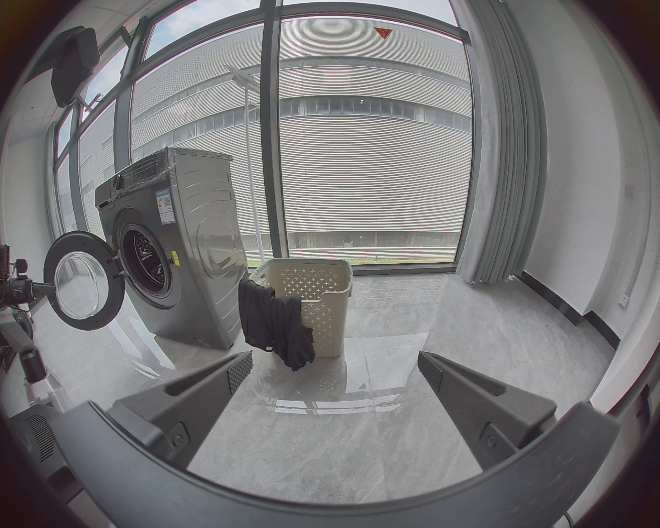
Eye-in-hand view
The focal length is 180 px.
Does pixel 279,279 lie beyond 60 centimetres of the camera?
Yep

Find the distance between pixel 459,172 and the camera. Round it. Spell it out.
One hundred nine centimetres

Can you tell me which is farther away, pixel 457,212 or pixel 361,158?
Pixel 457,212

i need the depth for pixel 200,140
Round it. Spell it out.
Ninety-one centimetres

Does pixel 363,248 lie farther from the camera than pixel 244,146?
Yep

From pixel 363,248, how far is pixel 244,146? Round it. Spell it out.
One hundred eleven centimetres

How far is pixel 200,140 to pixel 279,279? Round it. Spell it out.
One hundred fifteen centimetres

